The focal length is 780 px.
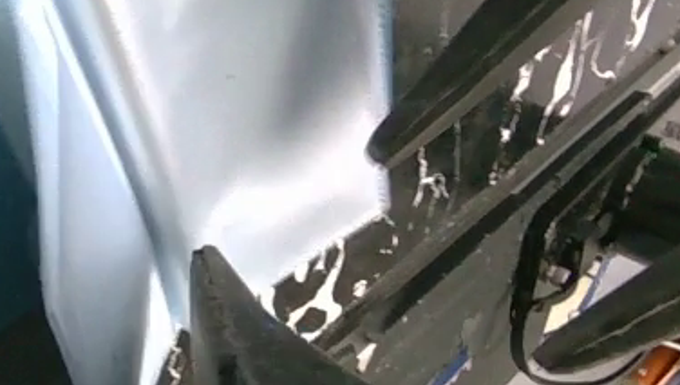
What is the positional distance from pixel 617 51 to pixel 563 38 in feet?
0.25

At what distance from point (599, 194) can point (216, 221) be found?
0.978 feet

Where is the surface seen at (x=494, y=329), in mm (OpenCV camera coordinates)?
(71, 66, 402)

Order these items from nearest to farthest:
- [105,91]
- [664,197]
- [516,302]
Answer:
[105,91]
[516,302]
[664,197]

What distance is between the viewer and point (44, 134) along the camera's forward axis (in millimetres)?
120

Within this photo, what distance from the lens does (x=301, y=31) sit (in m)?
0.16

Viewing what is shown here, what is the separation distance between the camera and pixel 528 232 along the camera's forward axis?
0.38 metres

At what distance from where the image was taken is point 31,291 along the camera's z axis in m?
0.13

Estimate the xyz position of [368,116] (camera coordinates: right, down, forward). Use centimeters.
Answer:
(0.6, -1.8, 19.5)

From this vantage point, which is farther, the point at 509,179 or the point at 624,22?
the point at 624,22

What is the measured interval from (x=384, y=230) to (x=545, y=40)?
0.419ft

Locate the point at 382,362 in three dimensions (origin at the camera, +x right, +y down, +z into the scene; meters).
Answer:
(0.014, 0.064, 0.309)

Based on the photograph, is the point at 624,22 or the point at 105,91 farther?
the point at 624,22

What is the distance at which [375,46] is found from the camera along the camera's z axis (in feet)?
0.62

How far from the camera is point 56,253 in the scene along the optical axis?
121mm

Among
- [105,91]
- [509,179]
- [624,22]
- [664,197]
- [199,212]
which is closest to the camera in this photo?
[105,91]

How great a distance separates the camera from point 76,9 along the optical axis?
115 mm

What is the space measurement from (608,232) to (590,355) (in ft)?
1.05

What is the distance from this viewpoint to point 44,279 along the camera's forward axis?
115mm

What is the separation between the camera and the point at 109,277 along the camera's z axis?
129 mm

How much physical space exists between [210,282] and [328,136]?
7.2 cm

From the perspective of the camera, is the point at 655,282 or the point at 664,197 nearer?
the point at 655,282

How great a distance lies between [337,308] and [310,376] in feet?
0.54
